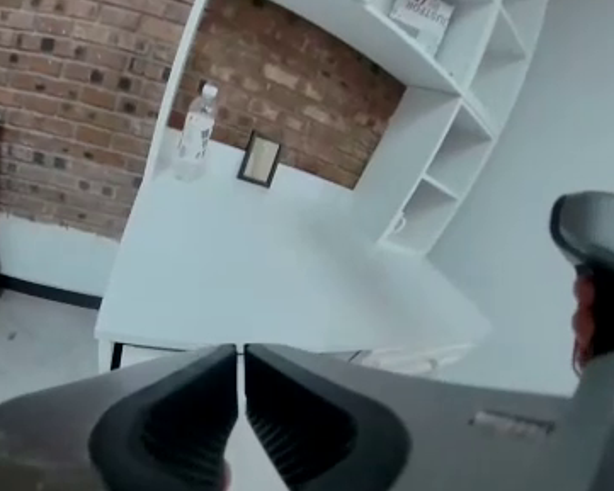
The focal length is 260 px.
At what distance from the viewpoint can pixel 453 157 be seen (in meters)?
0.906

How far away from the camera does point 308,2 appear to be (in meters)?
0.453

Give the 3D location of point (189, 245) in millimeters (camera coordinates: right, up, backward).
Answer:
(-180, -3, -369)

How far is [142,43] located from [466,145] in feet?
3.617

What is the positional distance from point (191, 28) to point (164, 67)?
12.42 inches

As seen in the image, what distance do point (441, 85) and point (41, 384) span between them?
154.5cm

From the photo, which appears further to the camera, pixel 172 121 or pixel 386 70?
pixel 386 70

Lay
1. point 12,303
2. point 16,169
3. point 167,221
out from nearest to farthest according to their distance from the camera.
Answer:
point 167,221 → point 16,169 → point 12,303

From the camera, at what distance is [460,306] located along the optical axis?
0.773 meters

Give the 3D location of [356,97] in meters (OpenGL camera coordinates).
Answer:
(0.191, 0.501, -0.819)

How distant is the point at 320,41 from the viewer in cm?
65.6

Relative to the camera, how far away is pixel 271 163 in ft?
2.452

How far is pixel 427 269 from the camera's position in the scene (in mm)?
896

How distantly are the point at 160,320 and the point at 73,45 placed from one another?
766 millimetres

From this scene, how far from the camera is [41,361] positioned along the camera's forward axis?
1.804ft

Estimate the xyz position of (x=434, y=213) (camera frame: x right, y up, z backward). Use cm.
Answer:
(47.9, 11.1, -95.5)

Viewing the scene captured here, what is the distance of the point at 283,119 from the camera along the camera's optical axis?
76.5 centimetres

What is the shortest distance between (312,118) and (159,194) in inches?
22.96

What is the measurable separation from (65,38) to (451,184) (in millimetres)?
1315

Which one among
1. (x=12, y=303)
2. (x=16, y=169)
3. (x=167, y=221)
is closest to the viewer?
(x=167, y=221)

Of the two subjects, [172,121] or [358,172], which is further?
[358,172]

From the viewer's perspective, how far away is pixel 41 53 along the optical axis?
12.88 inches

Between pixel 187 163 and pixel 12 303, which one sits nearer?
pixel 187 163
